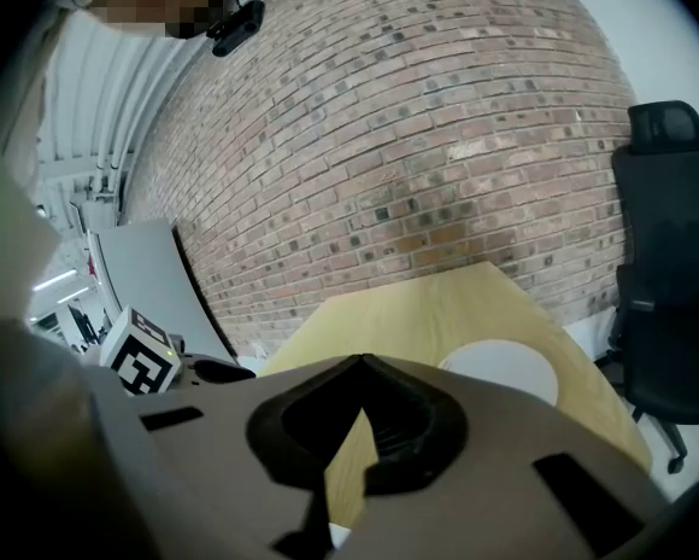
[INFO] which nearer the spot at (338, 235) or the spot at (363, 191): The spot at (363, 191).
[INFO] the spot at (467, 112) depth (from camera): 13.7 inches.
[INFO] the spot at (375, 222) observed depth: 22.9 inches.
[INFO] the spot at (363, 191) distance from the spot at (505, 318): 20.6 inches.
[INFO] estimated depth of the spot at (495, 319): 10.7 inches.
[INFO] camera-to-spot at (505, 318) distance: 10.3 inches.
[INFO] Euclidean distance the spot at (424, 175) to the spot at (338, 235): 14.1 inches.
